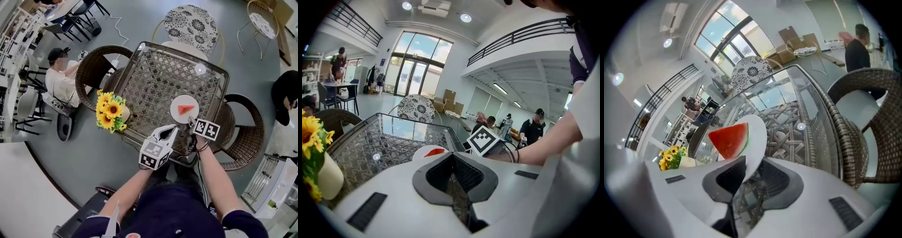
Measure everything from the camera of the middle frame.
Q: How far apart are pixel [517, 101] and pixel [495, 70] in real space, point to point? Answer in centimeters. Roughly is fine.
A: 361 centimeters
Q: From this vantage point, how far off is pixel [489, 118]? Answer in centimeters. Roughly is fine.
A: 146 centimeters
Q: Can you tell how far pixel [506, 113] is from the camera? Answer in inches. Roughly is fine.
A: 205 inches
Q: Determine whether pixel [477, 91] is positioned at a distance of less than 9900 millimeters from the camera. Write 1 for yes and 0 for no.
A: 1
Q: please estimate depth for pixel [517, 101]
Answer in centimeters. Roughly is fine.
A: 404 centimeters
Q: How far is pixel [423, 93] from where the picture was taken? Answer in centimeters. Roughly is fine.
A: 384 centimeters
